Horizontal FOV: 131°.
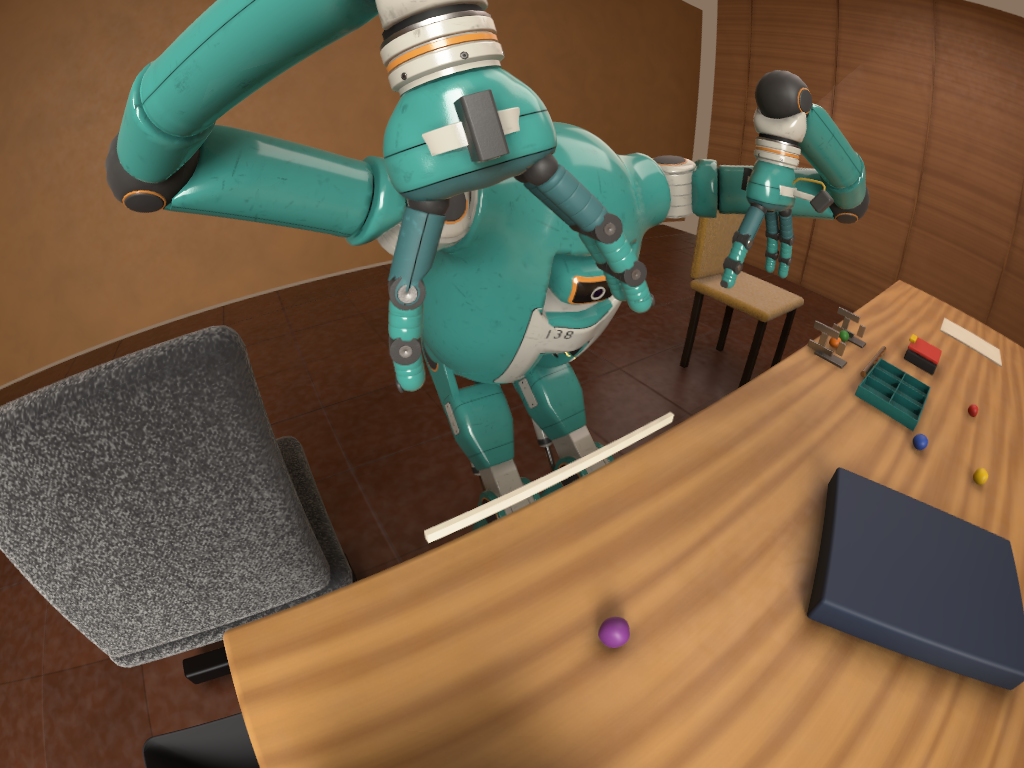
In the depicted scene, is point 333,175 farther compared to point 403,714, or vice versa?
point 333,175

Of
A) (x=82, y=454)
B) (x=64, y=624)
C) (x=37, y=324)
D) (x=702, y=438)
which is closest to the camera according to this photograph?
(x=82, y=454)

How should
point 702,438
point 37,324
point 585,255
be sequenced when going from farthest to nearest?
1. point 37,324
2. point 585,255
3. point 702,438

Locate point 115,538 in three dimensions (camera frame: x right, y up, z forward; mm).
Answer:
(-464, -181, 356)

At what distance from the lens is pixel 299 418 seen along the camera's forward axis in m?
1.797

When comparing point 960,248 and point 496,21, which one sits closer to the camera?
point 960,248

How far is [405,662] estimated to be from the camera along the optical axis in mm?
311

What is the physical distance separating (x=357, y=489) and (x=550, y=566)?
4.049 ft

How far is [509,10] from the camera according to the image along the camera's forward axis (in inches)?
117.12

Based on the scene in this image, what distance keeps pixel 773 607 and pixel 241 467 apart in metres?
0.571

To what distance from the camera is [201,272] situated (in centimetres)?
274.9

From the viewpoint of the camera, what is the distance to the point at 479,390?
2.937ft

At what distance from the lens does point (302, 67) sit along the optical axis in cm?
243.5

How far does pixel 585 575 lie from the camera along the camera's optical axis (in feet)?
1.282

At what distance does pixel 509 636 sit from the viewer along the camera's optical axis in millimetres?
337

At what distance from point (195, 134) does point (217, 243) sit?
3295 mm

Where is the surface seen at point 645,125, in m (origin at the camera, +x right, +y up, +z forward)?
(1.537, 2.976, 4.416)

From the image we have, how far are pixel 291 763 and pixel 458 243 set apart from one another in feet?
1.873

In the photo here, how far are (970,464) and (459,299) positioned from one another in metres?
0.928

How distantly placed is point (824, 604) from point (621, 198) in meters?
0.562

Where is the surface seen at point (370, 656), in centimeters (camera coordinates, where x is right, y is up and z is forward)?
(-11.8, -22.7, 31.3)

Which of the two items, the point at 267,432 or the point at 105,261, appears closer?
the point at 267,432

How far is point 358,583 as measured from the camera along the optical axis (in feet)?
1.229
